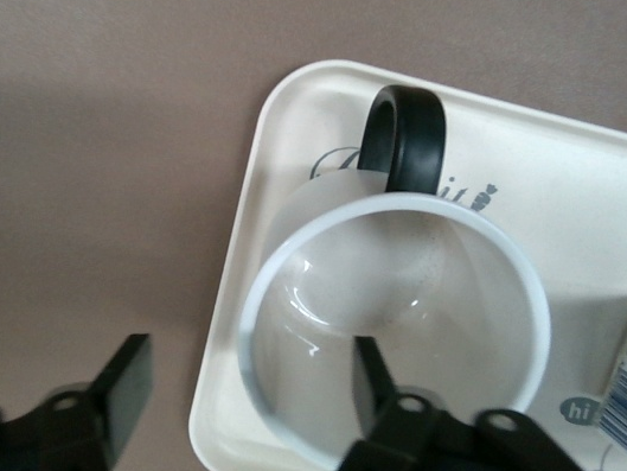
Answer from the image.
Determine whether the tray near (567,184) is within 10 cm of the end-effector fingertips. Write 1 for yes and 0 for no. 0
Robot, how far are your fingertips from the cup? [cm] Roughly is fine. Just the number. 8
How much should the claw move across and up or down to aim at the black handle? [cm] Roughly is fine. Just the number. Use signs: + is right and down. (5, -8)
